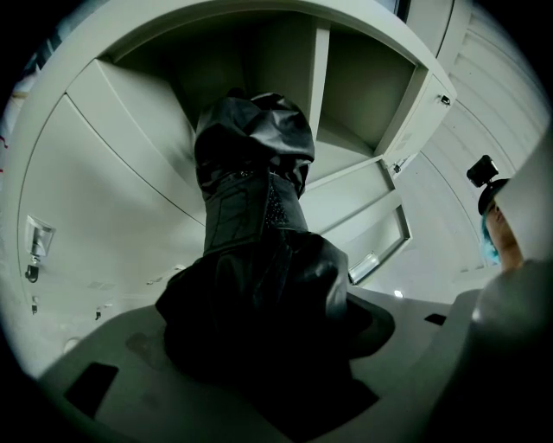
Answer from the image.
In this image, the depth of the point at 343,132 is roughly 32.9 centimeters.
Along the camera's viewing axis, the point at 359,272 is 25.5 centimeters out.
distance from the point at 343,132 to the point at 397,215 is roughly 28.6 centimeters
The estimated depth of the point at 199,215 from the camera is 16.7 centimeters.
